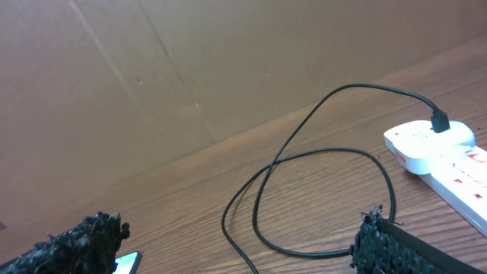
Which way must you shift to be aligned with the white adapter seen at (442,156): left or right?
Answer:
Right
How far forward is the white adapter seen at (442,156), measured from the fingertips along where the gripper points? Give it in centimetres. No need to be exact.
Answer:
15 centimeters
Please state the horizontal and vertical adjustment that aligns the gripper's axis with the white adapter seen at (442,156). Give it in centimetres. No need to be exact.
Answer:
21 centimeters right, 5 centimeters down
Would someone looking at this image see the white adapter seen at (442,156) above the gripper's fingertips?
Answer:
Yes
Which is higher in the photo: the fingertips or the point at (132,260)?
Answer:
The fingertips
